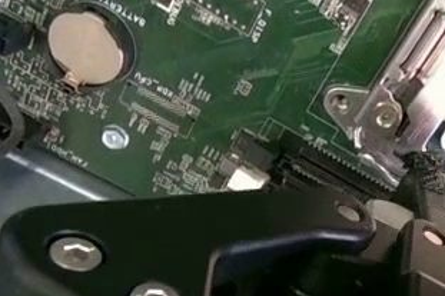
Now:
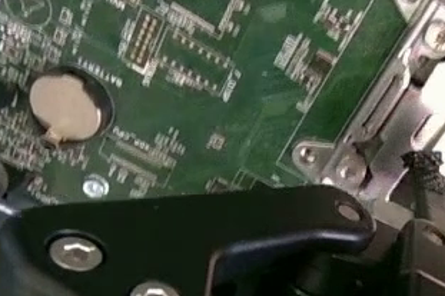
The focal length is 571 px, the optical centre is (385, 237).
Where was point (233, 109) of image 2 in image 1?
[263, 51]
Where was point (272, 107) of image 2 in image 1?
[304, 49]
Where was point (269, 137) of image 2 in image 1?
[300, 82]
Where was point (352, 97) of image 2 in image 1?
[389, 38]
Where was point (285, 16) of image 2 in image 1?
out of view
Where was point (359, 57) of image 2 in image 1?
out of view
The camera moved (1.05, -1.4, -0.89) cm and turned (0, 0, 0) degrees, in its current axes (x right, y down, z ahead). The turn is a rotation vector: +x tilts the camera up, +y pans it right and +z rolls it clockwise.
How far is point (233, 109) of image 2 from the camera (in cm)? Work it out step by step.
In image 1: (263, 51)
Lens distortion: small
Without the rotation = (263, 51) rotated by (0, 0, 0) degrees = (263, 51)
Parallax in y = 51 - 109 = -58 px
Pixels from centre = 51 - 237 = -186 px
Depth = (focal length * move down - pixels from centre * move ahead) / parallax = (571 * (-1.4) - (-186) * (-0.89)) / (-58) = (-799.4 - 165.54) / (-58) = -964.94 / (-58) = 16.6 cm
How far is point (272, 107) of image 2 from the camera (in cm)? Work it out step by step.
In image 1: (304, 49)
Lens distortion: small
Without the rotation = (304, 49) rotated by (0, 0, 0) degrees = (304, 49)
Parallax in y = 49 - 107 = -58 px
Pixels from centre = 49 - 237 = -188 px
Depth = (focal length * move down - pixels from centre * move ahead) / parallax = (571 * (-1.4) - (-188) * (-0.89)) / (-58) = (-799.4 - 167.32) / (-58) = -966.72 / (-58) = 16.7 cm
